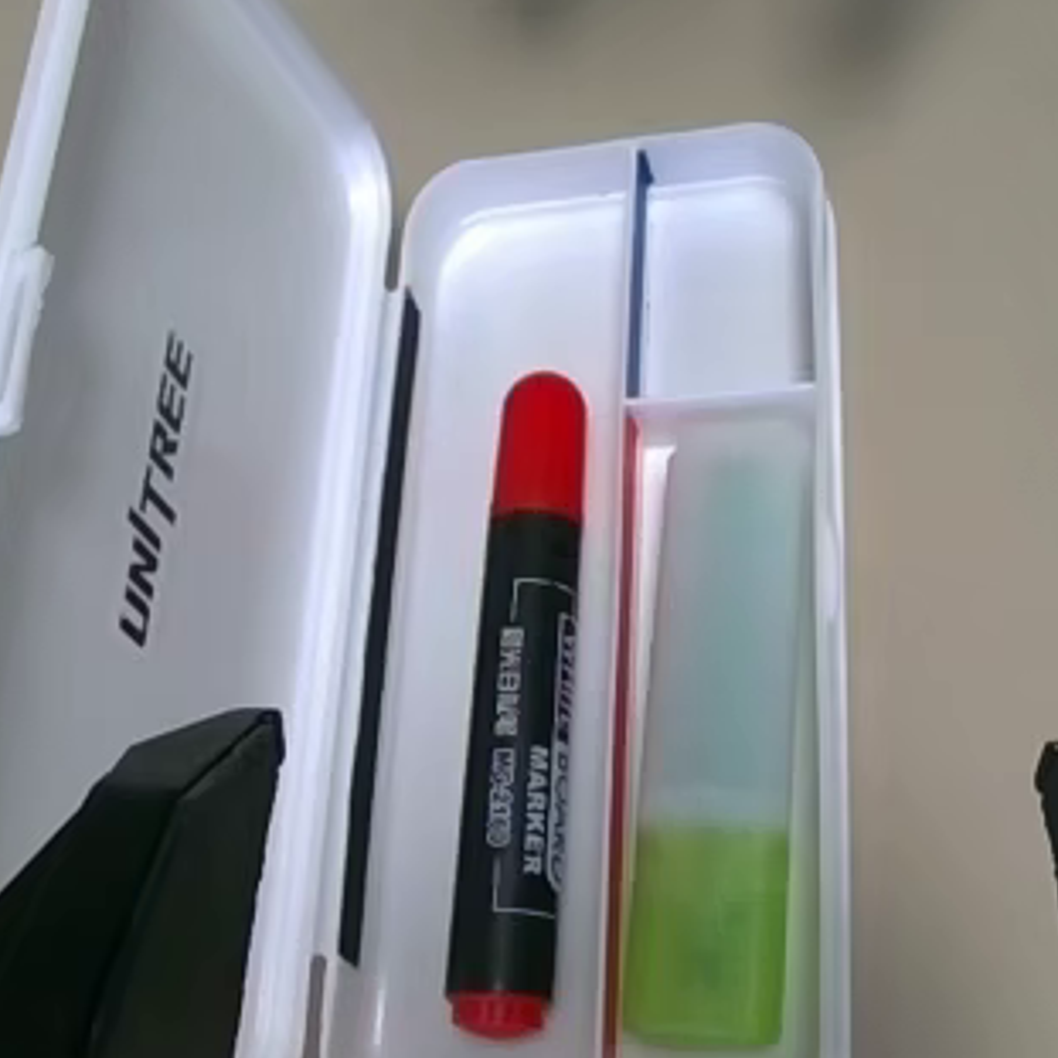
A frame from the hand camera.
the marker at (505, 930) maximum length	124 mm
the marker at (505, 930) width across	17 mm
